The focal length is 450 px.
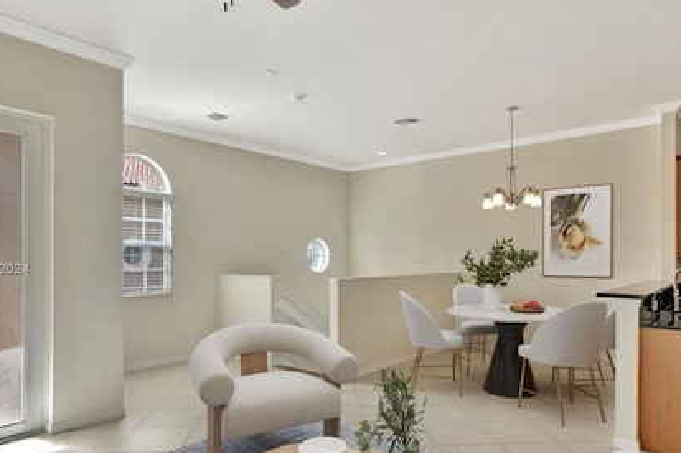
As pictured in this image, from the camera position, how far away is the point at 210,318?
5.99 meters

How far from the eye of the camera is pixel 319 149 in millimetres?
6938

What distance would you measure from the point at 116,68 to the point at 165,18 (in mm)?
904

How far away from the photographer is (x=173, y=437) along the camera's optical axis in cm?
324

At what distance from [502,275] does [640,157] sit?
2432 millimetres

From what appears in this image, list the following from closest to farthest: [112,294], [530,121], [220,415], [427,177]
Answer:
[220,415] → [112,294] → [530,121] → [427,177]

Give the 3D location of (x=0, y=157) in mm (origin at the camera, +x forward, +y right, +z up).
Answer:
(3267, -2385, 470)

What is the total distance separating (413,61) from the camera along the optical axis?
152 inches

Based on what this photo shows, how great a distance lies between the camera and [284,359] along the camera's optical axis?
552 cm

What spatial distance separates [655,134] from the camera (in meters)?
5.22

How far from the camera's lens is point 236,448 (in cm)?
301

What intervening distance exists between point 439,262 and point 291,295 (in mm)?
2521

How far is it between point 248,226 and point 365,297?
7.94ft

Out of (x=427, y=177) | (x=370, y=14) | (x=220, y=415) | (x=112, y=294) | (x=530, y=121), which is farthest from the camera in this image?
(x=427, y=177)

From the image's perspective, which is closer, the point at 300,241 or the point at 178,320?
the point at 178,320

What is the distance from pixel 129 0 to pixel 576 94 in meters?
3.98

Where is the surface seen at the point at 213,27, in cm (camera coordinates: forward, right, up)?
(335, -89, 138)

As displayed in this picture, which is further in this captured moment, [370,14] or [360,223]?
[360,223]

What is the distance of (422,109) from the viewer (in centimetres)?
507

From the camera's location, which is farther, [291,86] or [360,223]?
[360,223]

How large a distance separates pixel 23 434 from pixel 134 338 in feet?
6.79

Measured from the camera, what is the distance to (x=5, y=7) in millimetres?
3131

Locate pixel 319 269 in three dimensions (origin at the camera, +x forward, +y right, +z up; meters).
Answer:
(7.73, -0.37, -0.77)
